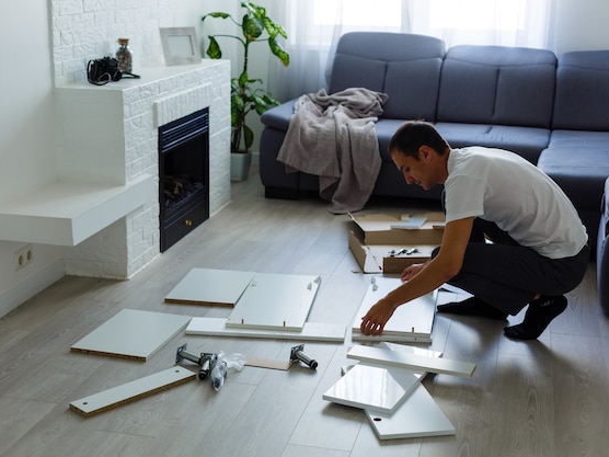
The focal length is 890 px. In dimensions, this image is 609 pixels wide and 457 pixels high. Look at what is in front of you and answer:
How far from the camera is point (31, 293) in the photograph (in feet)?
12.6

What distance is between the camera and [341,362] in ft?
10.7

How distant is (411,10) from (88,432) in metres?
4.11

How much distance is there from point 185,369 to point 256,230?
5.99ft

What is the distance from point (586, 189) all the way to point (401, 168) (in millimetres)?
1588

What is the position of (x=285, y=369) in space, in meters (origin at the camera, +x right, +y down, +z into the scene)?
(-0.07, 0.51, 3.18)

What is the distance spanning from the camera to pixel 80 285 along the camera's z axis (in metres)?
4.01

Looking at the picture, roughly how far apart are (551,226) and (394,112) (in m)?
2.54

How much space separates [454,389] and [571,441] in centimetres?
45

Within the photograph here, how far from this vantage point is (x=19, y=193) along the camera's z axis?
374cm

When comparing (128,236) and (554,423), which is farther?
(128,236)

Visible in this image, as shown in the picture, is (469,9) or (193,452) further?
(469,9)

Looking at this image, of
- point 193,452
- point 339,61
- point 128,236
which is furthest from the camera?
point 339,61

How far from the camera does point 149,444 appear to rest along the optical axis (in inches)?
105

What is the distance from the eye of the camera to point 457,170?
122 inches

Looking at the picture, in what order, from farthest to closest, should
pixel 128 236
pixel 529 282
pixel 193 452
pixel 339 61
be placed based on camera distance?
pixel 339 61 > pixel 128 236 > pixel 529 282 > pixel 193 452

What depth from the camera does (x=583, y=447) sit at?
2.70 metres

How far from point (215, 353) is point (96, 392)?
50 centimetres

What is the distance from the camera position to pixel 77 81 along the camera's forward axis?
4086 millimetres

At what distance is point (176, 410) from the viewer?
288 cm

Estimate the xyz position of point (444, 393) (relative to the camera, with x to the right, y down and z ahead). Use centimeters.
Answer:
(48, 56, 302)

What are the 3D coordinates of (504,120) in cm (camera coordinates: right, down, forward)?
(126, -68, 558)
